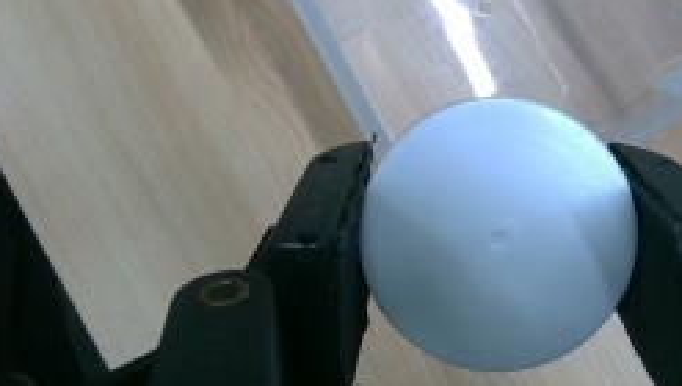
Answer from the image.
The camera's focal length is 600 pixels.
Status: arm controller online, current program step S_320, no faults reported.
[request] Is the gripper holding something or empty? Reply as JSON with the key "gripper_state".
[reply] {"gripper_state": "holding something"}
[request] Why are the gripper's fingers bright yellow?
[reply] The gripper's fingers aren't yellow; they are black.
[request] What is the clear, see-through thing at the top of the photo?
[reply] It looks like a clear plastic container or tray resting on the wooden surface.
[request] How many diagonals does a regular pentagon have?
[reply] A regular pentagon has five diagonals.
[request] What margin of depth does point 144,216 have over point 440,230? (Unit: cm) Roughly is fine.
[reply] By about 20 centimetres.
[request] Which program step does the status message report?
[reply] The status message reports program step S_320.
